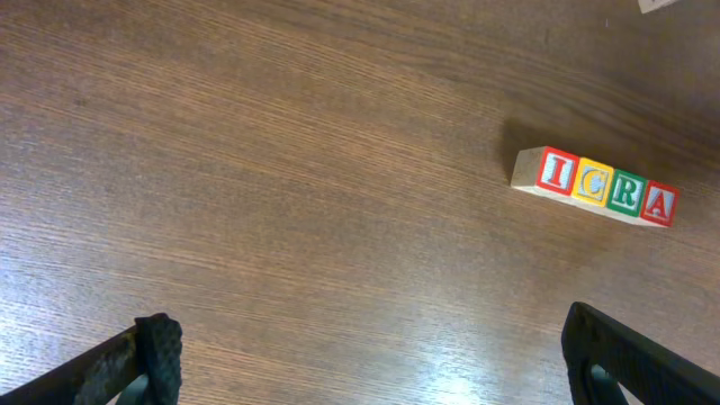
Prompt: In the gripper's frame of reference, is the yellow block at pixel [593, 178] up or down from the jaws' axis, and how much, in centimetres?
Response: 2.7 down

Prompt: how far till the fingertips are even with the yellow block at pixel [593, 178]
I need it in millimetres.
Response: 173

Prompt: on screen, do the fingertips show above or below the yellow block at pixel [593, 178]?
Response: below

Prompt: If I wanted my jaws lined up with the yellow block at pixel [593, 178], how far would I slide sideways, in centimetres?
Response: 16.8 to the right

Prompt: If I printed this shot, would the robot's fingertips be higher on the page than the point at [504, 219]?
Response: no

